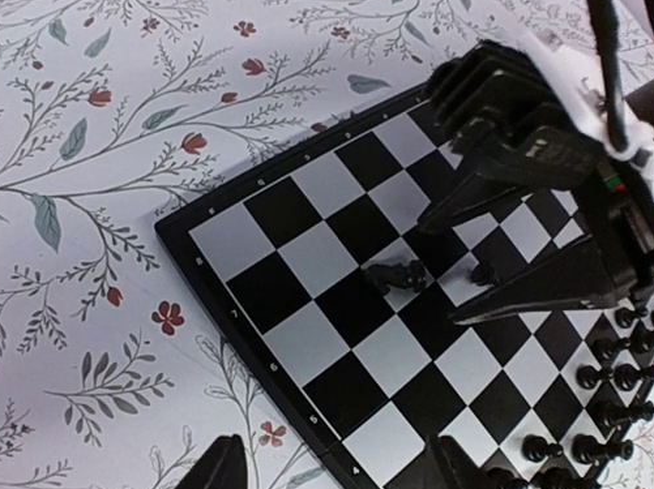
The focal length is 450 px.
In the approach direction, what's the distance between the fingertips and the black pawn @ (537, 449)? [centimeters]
7.7
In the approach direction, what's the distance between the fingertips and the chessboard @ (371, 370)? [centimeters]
10.2
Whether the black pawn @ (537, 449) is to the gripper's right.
Yep
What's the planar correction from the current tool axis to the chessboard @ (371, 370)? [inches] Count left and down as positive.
-0.7, 2.7
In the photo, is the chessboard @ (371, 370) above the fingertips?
Yep
